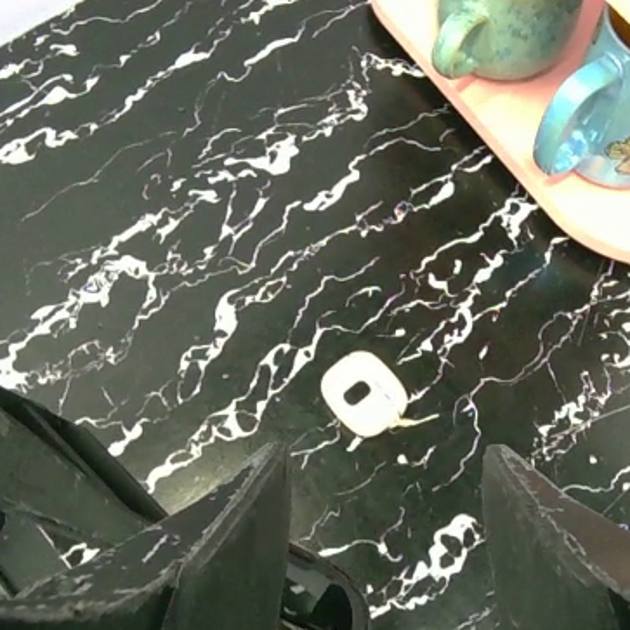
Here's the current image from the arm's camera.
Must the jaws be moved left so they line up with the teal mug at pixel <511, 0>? no
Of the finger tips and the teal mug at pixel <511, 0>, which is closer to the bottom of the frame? the finger tips
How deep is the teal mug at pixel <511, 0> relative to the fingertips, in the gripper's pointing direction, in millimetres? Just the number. 392
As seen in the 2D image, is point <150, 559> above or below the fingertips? below
